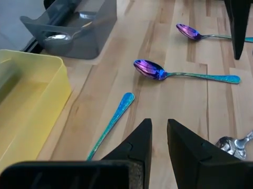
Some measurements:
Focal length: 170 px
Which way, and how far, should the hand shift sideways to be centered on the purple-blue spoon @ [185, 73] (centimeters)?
Approximately 7.0 centimeters right.
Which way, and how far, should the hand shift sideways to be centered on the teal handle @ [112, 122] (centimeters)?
Approximately 6.2 centimeters left.
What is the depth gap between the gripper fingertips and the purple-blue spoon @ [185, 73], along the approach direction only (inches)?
9.1 inches along the approach axis.
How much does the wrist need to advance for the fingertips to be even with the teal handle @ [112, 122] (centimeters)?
It's 14.7 centimeters.
